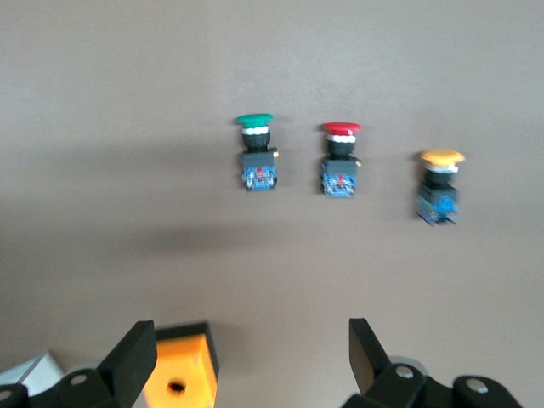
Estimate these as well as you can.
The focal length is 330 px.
How far in the gripper's pointing direction does the button at (256, 155) lie beyond the fingertips? (in millimetres) Answer in a sentence.
Answer: The forward offset of the button at (256, 155) from the gripper's fingertips along the approach axis is 187 mm.
